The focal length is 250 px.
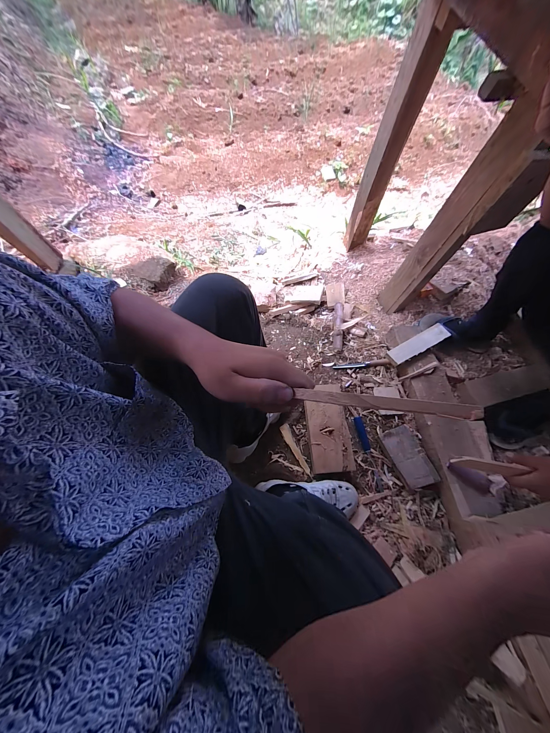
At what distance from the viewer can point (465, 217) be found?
654mm

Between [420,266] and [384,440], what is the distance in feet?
1.993

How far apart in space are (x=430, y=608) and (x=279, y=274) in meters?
1.401

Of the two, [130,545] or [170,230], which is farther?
[170,230]

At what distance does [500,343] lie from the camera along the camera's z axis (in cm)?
94.0

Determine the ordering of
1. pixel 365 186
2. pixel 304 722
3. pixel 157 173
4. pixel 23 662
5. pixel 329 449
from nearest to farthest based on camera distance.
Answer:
pixel 23 662, pixel 304 722, pixel 329 449, pixel 365 186, pixel 157 173

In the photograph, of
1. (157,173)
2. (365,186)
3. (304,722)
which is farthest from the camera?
(157,173)

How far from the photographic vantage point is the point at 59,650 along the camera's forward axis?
0.144m

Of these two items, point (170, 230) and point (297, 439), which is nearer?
point (297, 439)

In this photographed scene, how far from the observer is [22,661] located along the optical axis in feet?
0.430

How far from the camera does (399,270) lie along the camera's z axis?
3.146ft

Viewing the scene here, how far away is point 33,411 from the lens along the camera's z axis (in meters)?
0.198

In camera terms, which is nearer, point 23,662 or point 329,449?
point 23,662

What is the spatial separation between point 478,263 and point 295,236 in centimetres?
93.6

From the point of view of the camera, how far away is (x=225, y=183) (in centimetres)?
205.6

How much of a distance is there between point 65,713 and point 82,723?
1.1 centimetres

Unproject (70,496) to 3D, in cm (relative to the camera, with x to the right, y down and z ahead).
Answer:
(-16.0, 10.2, 19.2)

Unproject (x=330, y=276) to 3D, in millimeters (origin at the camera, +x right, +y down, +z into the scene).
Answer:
(289, -467, 1273)

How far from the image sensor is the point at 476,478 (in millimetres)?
665

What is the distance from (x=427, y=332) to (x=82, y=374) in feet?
3.198

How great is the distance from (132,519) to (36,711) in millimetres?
101

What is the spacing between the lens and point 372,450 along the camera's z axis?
2.522 feet

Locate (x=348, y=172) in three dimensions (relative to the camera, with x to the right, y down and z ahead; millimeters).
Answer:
(683, -1808, 2290)
